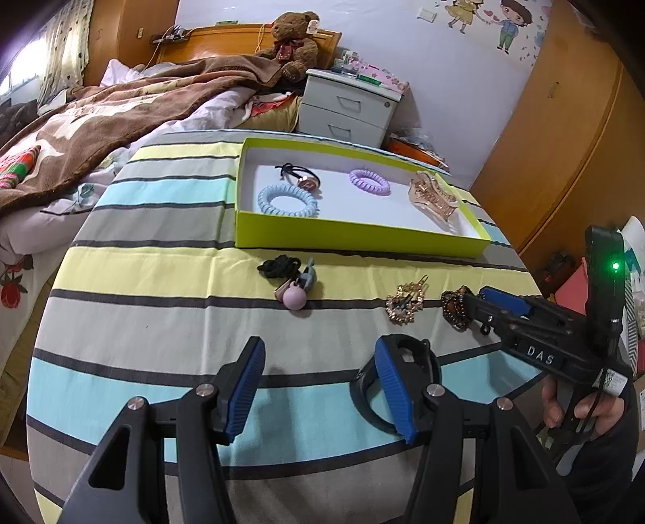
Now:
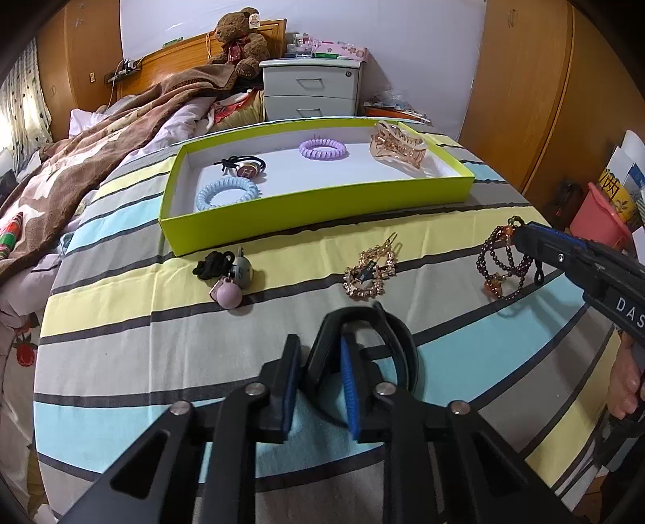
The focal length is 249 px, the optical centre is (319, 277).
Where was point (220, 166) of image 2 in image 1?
[279, 170]
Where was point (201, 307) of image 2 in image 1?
[262, 302]
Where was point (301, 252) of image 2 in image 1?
[352, 273]
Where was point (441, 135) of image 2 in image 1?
[463, 190]
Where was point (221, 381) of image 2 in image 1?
[282, 373]
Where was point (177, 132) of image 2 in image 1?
[217, 116]
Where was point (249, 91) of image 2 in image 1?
[288, 93]
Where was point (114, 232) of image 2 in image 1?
[160, 202]
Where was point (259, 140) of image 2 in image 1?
[314, 155]
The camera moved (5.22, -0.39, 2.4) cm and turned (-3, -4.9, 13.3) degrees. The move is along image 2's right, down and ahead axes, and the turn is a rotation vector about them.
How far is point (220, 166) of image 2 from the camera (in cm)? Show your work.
In image 1: (279, 170)
Lens distortion: too large to triangulate
Estimated depth ≈ 23.9 cm
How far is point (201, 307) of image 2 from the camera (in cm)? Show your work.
In image 1: (262, 302)
Lens distortion: too large to triangulate
Estimated depth ≈ 13.9 cm
